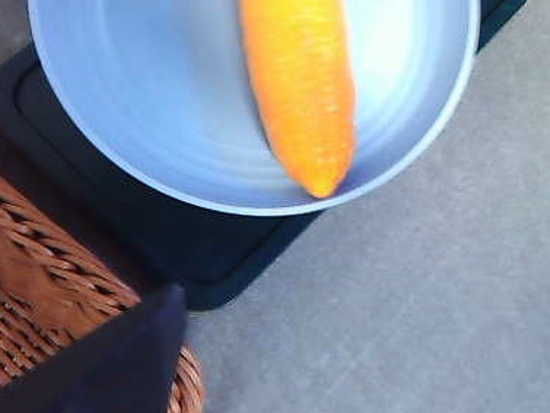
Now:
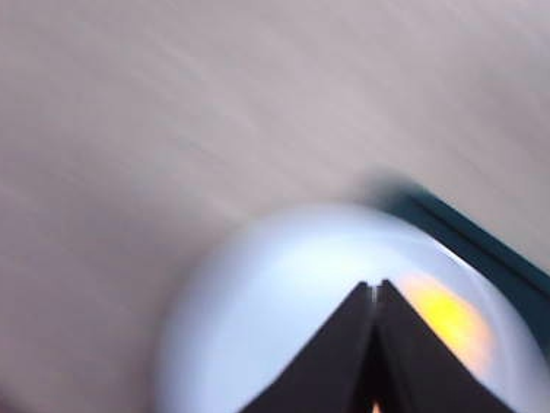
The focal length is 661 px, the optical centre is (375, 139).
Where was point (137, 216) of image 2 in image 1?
out of view
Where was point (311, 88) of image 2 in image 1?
out of view
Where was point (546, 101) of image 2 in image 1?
out of view
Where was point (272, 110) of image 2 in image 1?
out of view
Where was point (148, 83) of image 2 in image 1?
out of view
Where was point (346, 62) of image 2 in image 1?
out of view
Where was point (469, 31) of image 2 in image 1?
out of view
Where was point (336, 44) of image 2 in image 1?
out of view
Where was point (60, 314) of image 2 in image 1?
out of view
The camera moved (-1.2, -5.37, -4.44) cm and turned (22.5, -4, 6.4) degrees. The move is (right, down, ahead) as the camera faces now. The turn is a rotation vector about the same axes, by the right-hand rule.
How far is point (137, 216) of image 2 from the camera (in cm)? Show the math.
Same point in image 1: out of view, so can't triangulate
Estimated depth ≈ 46.3 cm
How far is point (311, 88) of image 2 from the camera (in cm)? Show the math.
Same point in image 1: out of view, so can't triangulate
Estimated depth ≈ 53.8 cm
